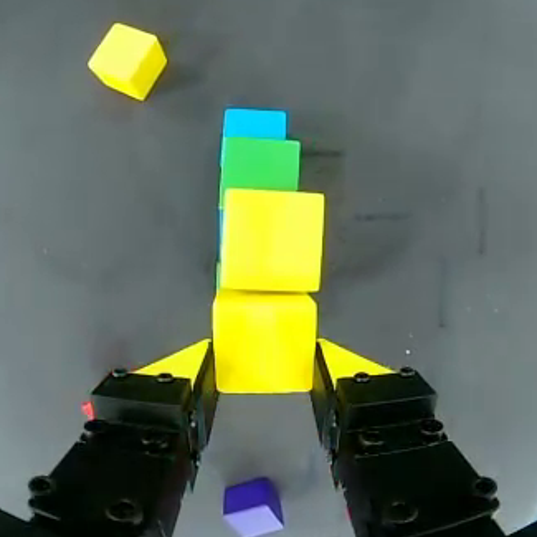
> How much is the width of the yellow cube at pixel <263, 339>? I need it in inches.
~1.2 in.
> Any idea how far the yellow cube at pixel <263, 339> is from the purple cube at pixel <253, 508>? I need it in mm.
~156 mm.
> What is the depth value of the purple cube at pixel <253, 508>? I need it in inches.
~6.3 in.
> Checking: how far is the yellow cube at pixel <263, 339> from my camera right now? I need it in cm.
~9.8 cm.
